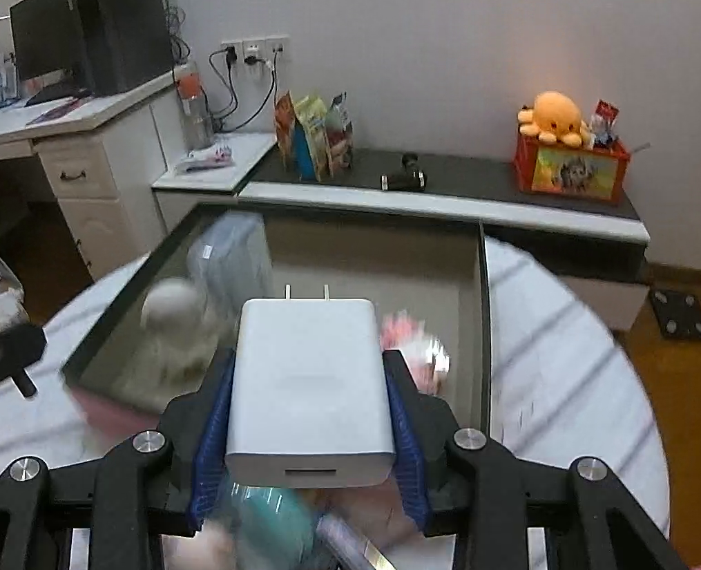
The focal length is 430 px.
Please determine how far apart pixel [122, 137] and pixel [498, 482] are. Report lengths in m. Around 1.249 m
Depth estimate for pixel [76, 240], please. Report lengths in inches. Around 47.5 in
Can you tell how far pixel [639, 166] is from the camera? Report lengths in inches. Around 45.3 in
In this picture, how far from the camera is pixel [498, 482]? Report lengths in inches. Around 2.6 in
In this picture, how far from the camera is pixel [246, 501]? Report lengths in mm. Around 191 mm
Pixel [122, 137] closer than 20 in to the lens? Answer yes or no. No
